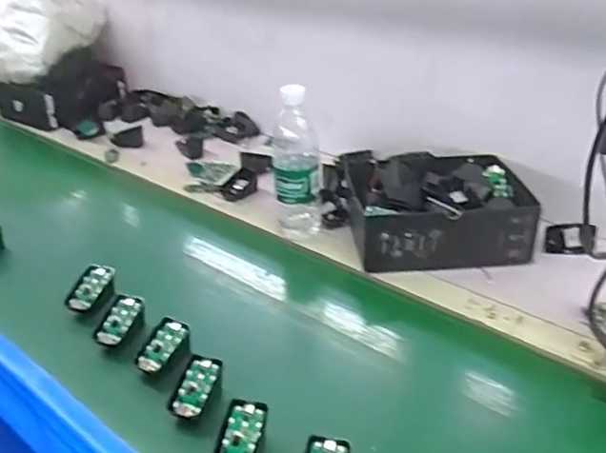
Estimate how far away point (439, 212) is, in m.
0.836
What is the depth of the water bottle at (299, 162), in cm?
86.9
